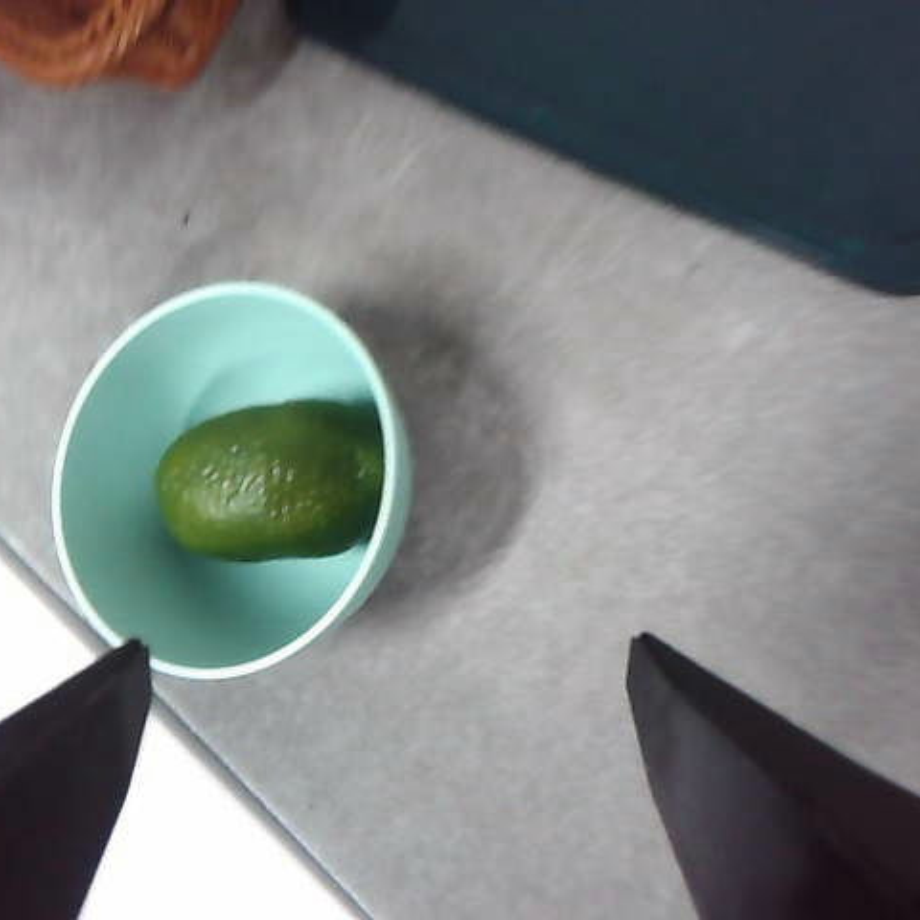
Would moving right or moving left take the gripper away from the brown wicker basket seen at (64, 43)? right
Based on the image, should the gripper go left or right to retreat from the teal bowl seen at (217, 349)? right
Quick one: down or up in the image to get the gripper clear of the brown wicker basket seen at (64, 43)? down
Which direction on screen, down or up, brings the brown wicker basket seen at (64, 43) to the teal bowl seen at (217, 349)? down
